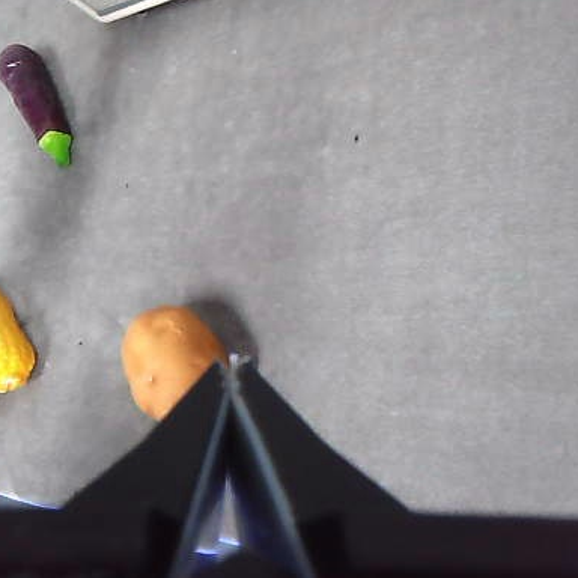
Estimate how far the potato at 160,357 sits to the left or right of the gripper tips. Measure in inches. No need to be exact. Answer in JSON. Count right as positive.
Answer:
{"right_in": -2}
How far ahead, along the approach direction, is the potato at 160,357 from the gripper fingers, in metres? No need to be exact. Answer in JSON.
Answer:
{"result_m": 0.27}
